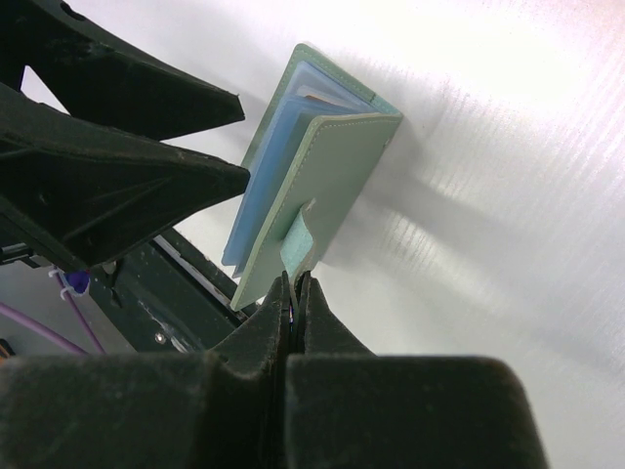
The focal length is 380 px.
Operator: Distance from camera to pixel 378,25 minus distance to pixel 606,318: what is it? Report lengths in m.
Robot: by 0.035 m
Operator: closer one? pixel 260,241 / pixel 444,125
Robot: Closer: pixel 260,241
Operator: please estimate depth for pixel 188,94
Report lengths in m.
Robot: 0.184 m.
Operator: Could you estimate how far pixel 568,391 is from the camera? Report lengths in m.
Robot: Roughly 0.176 m from the viewpoint.
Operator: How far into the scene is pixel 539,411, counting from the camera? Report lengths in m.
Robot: Roughly 0.185 m from the viewpoint.
